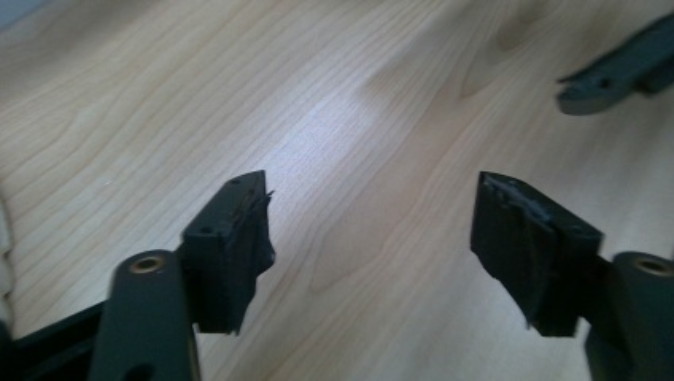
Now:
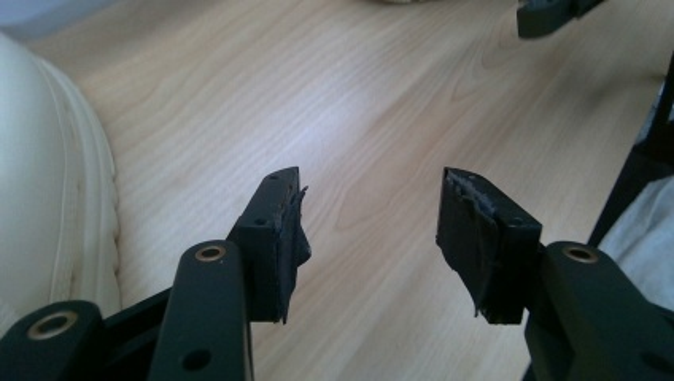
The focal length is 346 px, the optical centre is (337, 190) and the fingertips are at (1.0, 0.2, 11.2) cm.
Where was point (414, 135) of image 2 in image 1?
[412, 150]
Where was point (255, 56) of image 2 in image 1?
[199, 68]
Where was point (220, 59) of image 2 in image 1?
[154, 78]
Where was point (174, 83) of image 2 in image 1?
[94, 115]
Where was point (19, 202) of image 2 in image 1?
out of view
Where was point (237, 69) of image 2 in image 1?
[176, 87]
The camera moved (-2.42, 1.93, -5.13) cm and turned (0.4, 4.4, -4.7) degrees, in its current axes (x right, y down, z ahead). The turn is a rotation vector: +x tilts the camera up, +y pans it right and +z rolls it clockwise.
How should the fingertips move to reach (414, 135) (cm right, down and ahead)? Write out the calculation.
Match in image 1: (412, 150)
Lens distortion: small
Corrected for the turn = (412, 150) rotated by (-0.4, -4.4, 4.7) degrees = (387, 158)
Parallax in x = 387 − 414 = -27 px
Pixels from centre = 387 − 337 = 50 px
Depth = (focal length × move right − pixels from centre × move ahead) ÷ parallax = (346 × (-2.42) − 50 × (-5.13)) ÷ (-27) = (-837.32 − (-256.5)) ÷ (-27) = -580.82 ÷ (-27) = 21.5 cm
Right of the camera = (x − centre x) × depth ÷ focal length = (414 − 337) × 21.5 ÷ 346 = 4.8 cm
Down from the camera = (y − centre y) × depth ÷ focal length = (135 − 190) × 21.5 ÷ 346 = -3.4 cm
From the fingertips = (right, down, depth) − fingertips = (4.8, -3.4, 21.5) − (1.0, 0.2, 11.2) = (3.8, -3.6, 10.3) cm
Between the fingers? no
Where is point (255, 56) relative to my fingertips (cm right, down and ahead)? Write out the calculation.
Match in image 1: (199, 68)
Lens distortion: small
Corrected for the turn = (199, 68) rotated by (-0.4, -4.4, 4.7) degrees = (178, 54)
Parallax in x = 178 − 255 = -77 px
Pixels from centre = 178 − 337 = -159 px
Depth = (focal length × move right − pixels from centre × move ahead) ÷ parallax = (346 × (-2.42) − (-159) × (-5.13)) ÷ (-77) = (-837.32 − 815.67) ÷ (-77) = -1652.99 ÷ (-77) = 21.5 cm
Right of the camera = (x − centre x) × depth ÷ focal length = (255 − 337) × 21.5 ÷ 346 = -5.1 cm
Down from the camera = (y − centre y) × depth ÷ focal length = (56 − 190) × 21.5 ÷ 346 = -8.3 cm
From the fingertips = (right, down, depth) − fingertips = (-5.1, -8.3, 21.5) − (1.0, 0.2, 11.2) = (-6.1, -8.5, 10.3) cm
Between the fingers? no
